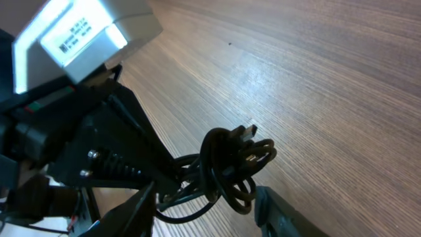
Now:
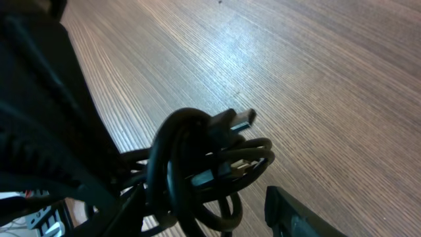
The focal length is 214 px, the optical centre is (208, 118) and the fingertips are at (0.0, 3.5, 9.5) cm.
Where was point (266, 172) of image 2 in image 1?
[280, 188]
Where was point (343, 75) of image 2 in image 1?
[341, 95]
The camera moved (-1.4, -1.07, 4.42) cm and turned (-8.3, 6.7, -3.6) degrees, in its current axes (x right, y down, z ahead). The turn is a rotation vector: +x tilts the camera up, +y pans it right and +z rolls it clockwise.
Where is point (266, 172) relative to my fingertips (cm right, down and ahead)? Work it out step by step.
In image 1: (280, 188)
Lens distortion: small
With the camera's turn undone = (280, 188) rotated by (8.3, -6.7, 3.6) degrees = (248, 157)
Shift in x = 248 - 266 = -18 px
Pixels from centre = 248 - 208 = 40 px
Depth = (focal length × move right - pixels from centre × move ahead) / shift = (214 × (-1.4) - 40 × 4.42) / (-18) = (-299.6 - 176.8) / (-18) = -476.4 / (-18) = 26.5 cm
Right of the camera ≈ 7.3 cm
Down from the camera ≈ 6.8 cm
Offset = (right, down, depth) - fingertips = (7.3, 6.8, 26.5) - (0.0, 3.5, 9.5) = (7.3, 3.3, 17.0) cm
Would the fingertips close on that exact spot? no
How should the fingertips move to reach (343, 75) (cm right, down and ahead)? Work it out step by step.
In image 1: (341, 95)
Lens distortion: small
With the camera's turn undone = (341, 95) rotated by (8.3, -6.7, 3.6) degrees = (313, 73)
Shift in x = 313 - 343 = -30 px
Pixels from centre = 313 - 208 = 105 px
Depth = (focal length × move right - pixels from centre × move ahead) / shift = (214 × (-1.4) - 105 × 4.42) / (-30) = (-299.6 - 464.1) / (-30) = -763.7 / (-30) = 25.5 cm
Right of the camera ≈ 16.3 cm
Down from the camera ≈ -5.1 cm
Offset = (right, down, depth) - fingertips = (16.3, -5.1, 25.5) - (0.0, 3.5, 9.5) = (16.3, -8.6, 16.0) cm
Would the fingertips close on that exact spot? no
